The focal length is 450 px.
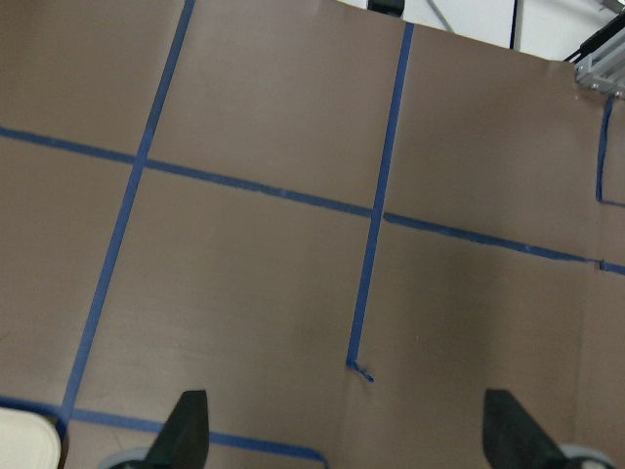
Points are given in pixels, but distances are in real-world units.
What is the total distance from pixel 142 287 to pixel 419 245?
0.896 feet

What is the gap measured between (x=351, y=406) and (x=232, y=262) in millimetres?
176

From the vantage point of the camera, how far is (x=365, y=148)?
477mm

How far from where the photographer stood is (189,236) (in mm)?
433

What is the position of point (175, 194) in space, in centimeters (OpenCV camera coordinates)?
(-13.5, -4.0, 43.8)

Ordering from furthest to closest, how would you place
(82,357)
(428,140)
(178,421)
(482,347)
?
(428,140), (482,347), (82,357), (178,421)

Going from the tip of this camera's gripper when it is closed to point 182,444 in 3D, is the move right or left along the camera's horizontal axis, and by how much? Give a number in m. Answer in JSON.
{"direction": "left", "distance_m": 0.047}

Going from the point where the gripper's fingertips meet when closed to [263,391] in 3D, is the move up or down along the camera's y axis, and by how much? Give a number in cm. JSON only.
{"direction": "down", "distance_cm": 8.5}

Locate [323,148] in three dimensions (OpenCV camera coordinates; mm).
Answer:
(9, -92, 470)

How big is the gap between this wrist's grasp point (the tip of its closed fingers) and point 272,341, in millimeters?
273

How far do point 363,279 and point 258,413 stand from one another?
6.26 inches

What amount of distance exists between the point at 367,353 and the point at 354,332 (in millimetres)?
23

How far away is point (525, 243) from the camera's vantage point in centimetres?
48.2

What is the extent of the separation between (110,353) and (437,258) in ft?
1.061

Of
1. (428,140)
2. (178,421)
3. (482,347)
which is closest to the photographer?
(178,421)

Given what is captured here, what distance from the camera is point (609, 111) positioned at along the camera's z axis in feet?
1.730

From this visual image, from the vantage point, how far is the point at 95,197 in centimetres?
42.7

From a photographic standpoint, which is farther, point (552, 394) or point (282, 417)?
point (552, 394)

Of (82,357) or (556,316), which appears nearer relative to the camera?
(82,357)

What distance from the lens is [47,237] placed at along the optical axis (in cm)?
41.4

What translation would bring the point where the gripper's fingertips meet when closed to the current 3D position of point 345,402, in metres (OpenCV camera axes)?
(0.016, 0.098, 0.264)

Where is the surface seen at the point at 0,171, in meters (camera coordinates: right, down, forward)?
(-0.292, -0.060, 0.419)

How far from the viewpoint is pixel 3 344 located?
393mm

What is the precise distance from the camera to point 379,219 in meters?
0.463

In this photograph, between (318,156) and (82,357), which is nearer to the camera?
(82,357)

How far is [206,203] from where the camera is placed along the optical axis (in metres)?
0.441

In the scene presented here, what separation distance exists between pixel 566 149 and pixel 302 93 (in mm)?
305
